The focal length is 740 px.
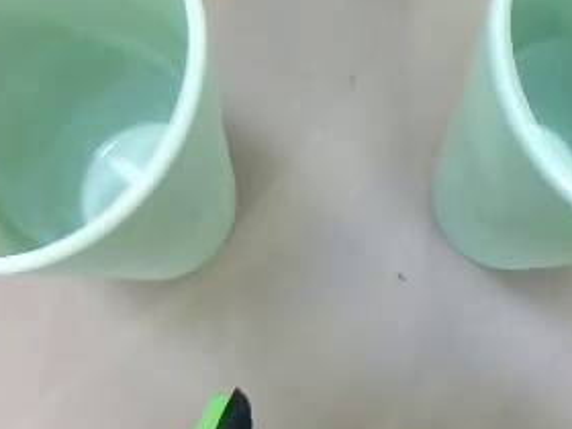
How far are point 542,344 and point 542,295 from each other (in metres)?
0.02

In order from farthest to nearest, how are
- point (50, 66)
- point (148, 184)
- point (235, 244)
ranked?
point (235, 244) → point (50, 66) → point (148, 184)

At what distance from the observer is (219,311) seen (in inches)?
11.81

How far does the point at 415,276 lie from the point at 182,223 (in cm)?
12.9

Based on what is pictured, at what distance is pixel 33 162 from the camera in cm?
27.3

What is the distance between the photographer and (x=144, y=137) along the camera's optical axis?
31.1 centimetres

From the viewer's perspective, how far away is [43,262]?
0.14 metres

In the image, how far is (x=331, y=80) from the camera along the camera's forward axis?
0.31 meters

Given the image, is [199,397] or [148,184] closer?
[148,184]

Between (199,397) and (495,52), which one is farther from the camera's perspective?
(199,397)

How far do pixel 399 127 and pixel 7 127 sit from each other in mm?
160

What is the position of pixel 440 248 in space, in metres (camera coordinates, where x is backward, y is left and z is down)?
(-0.299, -0.064, 0.014)

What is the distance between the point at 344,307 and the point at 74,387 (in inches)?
4.72

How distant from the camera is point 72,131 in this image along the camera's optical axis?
0.978 ft

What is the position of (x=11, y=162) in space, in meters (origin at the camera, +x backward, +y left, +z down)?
(-0.253, 0.100, -0.018)

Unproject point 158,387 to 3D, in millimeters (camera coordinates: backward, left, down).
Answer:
(-297, 54, 71)

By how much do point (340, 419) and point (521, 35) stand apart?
168mm

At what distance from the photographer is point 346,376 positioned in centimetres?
29.3

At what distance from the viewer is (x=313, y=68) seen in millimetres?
312

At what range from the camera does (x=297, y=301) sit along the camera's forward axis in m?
0.30

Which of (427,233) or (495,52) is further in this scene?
(427,233)

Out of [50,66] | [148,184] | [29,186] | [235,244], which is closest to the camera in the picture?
[148,184]

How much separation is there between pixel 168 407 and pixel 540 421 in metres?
0.15
